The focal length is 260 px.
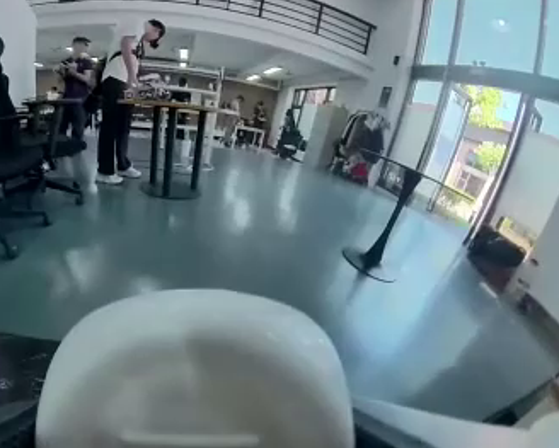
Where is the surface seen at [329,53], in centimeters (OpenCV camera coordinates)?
(134.5, -389.1, 585.7)

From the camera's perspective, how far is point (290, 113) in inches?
309.42

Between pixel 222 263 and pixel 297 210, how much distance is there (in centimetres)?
155.1

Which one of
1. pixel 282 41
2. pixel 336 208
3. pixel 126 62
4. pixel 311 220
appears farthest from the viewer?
pixel 282 41

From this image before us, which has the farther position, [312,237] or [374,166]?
[374,166]

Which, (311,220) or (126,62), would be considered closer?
(126,62)

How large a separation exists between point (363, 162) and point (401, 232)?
3.07 m

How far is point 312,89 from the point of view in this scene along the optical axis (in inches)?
301.67

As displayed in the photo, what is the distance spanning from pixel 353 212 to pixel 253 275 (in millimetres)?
2463

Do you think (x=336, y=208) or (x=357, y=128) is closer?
(x=336, y=208)

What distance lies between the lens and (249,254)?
5.414 feet

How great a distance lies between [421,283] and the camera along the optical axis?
86.06 inches

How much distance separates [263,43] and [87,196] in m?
5.37

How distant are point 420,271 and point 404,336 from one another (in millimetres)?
1188

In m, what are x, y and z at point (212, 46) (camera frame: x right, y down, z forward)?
(-1.338, -4.452, 5.852)

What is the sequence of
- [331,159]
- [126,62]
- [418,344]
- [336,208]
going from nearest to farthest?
[418,344]
[126,62]
[336,208]
[331,159]

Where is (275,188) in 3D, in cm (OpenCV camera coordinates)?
(-4.8, -47.0, 351.3)

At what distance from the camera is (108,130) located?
1.96 meters

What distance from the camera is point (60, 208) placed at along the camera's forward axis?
4.725ft

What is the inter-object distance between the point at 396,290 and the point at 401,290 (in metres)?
0.07

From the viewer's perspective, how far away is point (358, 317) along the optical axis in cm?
141.2

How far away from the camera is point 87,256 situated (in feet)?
3.56

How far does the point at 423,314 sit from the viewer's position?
5.611 feet
